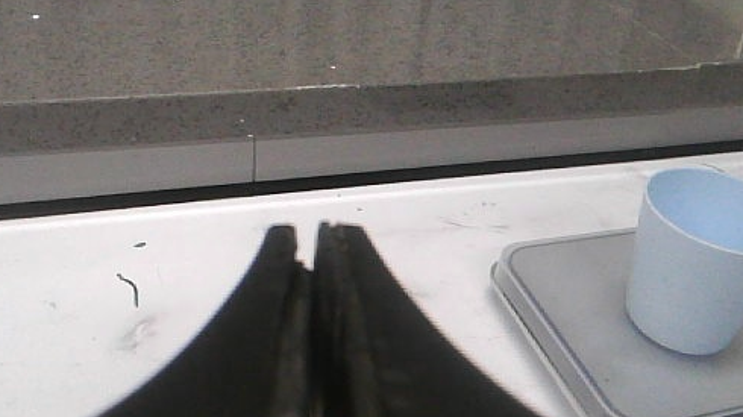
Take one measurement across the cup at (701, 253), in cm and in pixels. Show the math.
Real size ≈ 9.9 cm
Endpoints: (658, 341), (738, 181)
Size in pixels = √((738 − 658)² + (341 − 181)²) = 179 px
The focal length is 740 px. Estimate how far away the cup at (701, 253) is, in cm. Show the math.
Depth = focal length × real size ÷ size in pixels = 740 × 9.9 ÷ 179 = 40.9 cm
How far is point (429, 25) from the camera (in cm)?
66.3
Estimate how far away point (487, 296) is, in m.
0.499
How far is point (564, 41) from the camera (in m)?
0.644
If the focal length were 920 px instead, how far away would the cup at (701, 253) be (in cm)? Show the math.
Depth = focal length × real size ÷ size in pixels = 920 × 9.9 ÷ 179 = 50.9 cm
